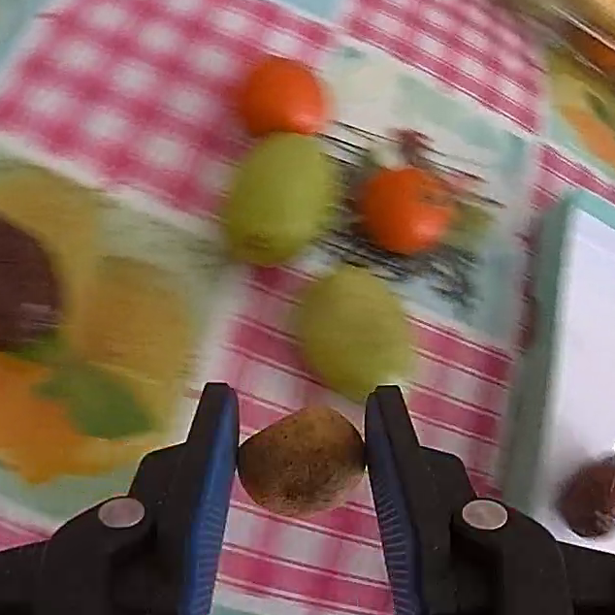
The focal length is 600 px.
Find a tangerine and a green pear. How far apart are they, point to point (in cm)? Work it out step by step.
Tangerine: at (281, 96), depth ≈ 22.4 cm
Green pear: at (281, 202), depth ≈ 20.2 cm
Difference in the image plane ≈ 4.2 cm
Depth difference = 22.4 − 20.2 = 2.2 cm
Total distance = √(difference in the image plane² + depth difference²) = √(4.2² + 2.2²) = 4.7 cm
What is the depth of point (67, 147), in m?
0.216
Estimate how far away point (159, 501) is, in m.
0.081
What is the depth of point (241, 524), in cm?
18.6
